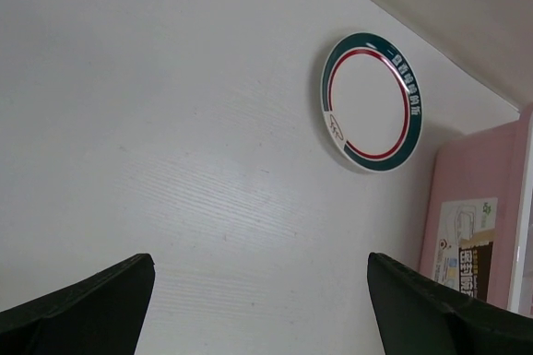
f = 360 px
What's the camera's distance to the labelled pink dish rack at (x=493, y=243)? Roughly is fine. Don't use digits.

Forty-two centimetres.

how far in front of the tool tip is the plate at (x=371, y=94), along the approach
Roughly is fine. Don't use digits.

Thirty-five centimetres.

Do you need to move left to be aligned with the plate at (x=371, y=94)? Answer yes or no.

No.

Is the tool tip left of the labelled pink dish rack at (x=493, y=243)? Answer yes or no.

Yes.

